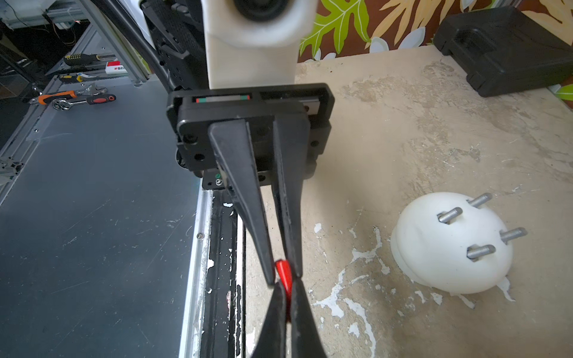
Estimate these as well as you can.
How far away from the viewer does pixel (428, 181) sit (mm)?

Approx. 375 millimetres.

how far is it pixel (461, 52) to pixel (428, 181)
(in mm)

Approx. 351 millimetres.

Estimate depth: pixel (94, 89). (in mm)

Approx. 559 millimetres.

